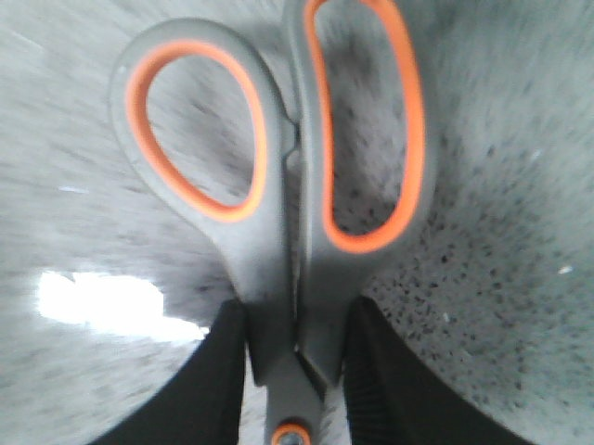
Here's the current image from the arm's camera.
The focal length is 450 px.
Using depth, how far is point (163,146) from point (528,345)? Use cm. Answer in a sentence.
In the real scene, point (163,146) and point (528,345) are separated by 13.2 cm, point to point.
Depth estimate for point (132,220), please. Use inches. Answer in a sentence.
The z-distance from the camera to point (132,220) is 5.7 in.
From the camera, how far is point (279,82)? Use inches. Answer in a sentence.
Point (279,82) appears at a camera distance of 5.5 in.
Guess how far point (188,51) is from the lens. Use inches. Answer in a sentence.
The depth of point (188,51) is 4.0 in.
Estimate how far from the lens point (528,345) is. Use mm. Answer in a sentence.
The distance from the camera to point (528,345) is 146 mm.
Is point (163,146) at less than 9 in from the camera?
yes
